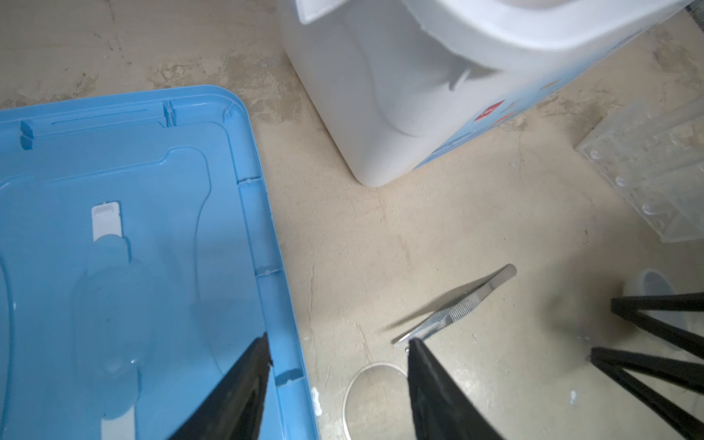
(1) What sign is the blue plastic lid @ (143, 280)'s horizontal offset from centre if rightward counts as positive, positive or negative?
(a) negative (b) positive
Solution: (a) negative
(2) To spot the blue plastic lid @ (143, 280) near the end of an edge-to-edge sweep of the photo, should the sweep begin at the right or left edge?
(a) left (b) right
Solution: (b) right
